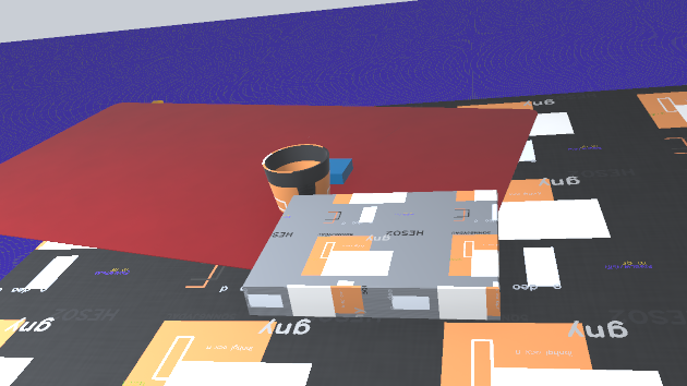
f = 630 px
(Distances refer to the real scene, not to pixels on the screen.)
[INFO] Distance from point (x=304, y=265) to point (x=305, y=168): 0.161 m
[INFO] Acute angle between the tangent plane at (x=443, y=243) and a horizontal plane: 0 degrees
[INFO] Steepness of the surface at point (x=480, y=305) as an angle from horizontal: 90 degrees
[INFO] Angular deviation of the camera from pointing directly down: 63 degrees
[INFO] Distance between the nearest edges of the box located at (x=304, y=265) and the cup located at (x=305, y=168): 0.007 m
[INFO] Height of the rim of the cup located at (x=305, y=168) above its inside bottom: 0.040 m
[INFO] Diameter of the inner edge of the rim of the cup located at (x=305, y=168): 0.053 m
